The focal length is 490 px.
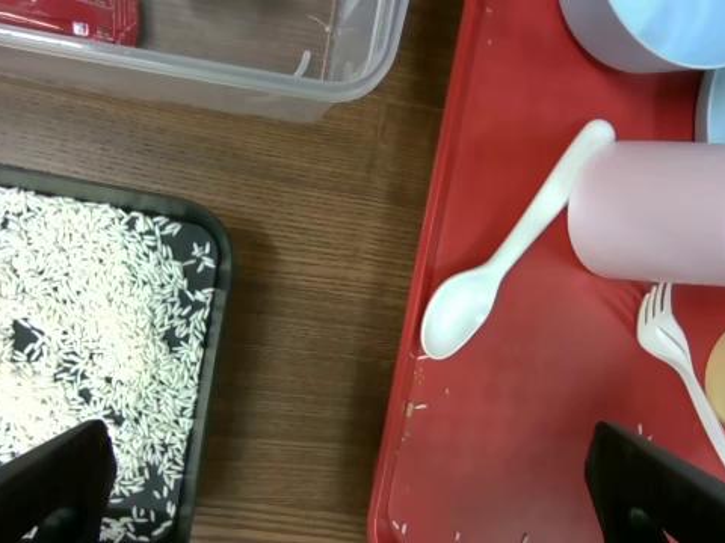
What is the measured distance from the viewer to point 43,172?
224 mm

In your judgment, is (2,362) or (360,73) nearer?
(360,73)

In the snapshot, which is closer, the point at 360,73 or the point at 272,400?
the point at 360,73

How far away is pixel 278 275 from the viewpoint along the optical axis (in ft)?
0.82

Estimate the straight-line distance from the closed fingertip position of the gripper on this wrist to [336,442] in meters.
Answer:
0.18

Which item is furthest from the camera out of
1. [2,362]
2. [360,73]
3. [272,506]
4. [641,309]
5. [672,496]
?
[641,309]

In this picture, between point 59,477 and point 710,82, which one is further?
point 710,82

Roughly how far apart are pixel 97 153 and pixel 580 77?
25.6 centimetres

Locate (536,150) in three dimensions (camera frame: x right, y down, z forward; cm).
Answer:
(9.6, -6.7, 27.1)

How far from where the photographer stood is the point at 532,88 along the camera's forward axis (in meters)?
0.27

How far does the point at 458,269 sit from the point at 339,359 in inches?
3.18

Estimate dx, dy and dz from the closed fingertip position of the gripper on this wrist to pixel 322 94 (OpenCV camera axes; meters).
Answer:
(-0.010, -0.089, 0.056)

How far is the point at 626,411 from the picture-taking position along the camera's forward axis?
0.973 ft

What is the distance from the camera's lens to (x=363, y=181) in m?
0.26

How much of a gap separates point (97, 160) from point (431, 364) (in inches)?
7.78

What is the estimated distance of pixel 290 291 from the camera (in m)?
0.25

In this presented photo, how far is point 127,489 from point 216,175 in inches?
6.39

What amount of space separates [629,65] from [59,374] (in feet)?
1.07

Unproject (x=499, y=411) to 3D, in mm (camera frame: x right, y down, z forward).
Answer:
(78, 80, 280)

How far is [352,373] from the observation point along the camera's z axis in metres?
0.26

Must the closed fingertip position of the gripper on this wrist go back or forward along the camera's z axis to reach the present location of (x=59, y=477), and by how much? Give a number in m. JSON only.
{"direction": "back", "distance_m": 0.018}

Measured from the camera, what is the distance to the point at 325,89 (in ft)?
0.49

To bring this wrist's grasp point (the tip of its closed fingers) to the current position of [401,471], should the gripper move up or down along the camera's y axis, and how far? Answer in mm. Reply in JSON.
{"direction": "down", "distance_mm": 77}

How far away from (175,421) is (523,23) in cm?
27.6

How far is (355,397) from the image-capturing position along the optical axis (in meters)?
0.27

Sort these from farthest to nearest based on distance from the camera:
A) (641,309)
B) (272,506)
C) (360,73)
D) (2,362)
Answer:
1. (641,309)
2. (272,506)
3. (2,362)
4. (360,73)

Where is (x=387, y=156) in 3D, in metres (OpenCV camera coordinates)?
(0.013, -0.060, 0.257)
